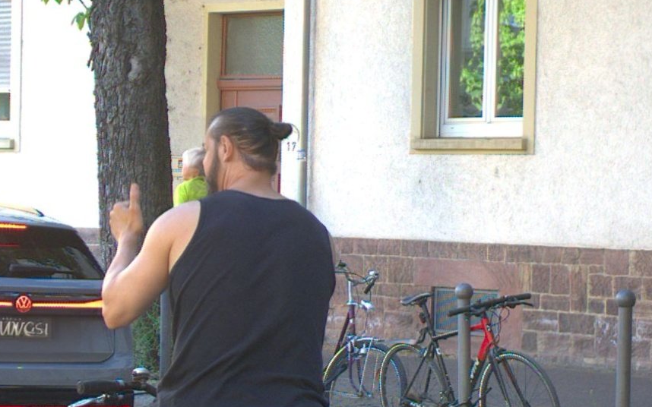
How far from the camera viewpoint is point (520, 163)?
72.0 ft

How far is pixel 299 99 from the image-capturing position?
2509 centimetres

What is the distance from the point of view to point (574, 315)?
70.0ft

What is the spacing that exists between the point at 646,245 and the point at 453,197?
2.34 m

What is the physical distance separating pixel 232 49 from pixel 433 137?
3.44 m

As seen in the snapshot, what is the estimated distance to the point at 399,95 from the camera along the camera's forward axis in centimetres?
2306

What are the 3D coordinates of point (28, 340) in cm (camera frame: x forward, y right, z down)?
(1392, -160, 73)

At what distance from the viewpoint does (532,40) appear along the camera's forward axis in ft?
86.1

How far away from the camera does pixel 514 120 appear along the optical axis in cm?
2231

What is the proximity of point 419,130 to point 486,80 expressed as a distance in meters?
0.75

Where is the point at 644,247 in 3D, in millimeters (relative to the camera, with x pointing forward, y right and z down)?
(20841, 2534, 347)

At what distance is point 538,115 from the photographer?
26371 mm

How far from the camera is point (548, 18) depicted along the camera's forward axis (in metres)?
21.6

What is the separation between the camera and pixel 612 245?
21091mm

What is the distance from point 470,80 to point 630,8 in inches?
85.4

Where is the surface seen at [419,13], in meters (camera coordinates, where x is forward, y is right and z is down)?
(22.94, 0.82, -1.66)
